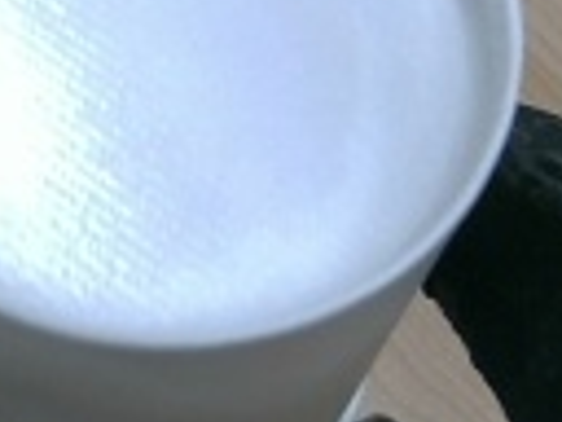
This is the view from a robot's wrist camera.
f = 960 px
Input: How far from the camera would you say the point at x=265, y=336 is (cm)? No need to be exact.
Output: about 9 cm
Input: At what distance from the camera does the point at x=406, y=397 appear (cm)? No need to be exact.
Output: about 28 cm
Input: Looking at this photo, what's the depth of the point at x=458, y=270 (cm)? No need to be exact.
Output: about 10 cm
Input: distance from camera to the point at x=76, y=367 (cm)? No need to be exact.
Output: about 9 cm
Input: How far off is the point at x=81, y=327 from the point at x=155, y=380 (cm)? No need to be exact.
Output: about 1 cm
